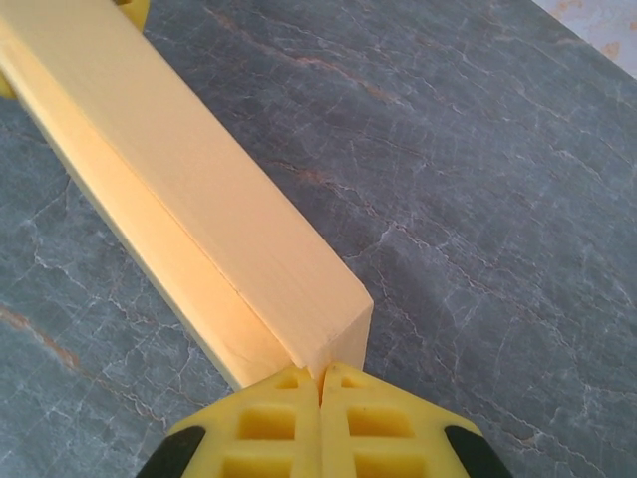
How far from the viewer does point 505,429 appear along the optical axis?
204mm

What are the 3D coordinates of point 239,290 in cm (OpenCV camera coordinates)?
(-1.9, 1.2, 9.4)

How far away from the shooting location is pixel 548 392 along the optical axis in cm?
21.6

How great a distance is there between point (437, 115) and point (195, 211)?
254 millimetres

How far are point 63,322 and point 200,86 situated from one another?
0.180 m

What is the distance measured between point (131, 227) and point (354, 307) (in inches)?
2.51

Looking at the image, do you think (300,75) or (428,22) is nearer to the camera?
(300,75)

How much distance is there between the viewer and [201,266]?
0.320 ft

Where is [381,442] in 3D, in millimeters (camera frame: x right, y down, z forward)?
(10, 32, 60)

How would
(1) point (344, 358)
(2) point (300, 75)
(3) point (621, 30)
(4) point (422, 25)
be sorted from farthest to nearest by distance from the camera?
(3) point (621, 30), (4) point (422, 25), (2) point (300, 75), (1) point (344, 358)

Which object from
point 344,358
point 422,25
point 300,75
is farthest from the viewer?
point 422,25

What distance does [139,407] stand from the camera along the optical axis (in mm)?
184

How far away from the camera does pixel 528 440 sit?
20.3cm

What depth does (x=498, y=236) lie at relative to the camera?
10.25 inches

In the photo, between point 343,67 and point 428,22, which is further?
point 428,22

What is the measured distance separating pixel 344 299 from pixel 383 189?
176 mm

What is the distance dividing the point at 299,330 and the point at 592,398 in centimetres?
21.6

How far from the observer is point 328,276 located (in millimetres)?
101

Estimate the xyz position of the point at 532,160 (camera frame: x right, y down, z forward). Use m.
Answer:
(0.166, -0.061, 0.298)

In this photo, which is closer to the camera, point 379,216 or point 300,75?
point 379,216

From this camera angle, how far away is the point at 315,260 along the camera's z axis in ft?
0.336

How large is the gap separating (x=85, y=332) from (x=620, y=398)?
0.968 feet

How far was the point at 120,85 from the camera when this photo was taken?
11.7 centimetres
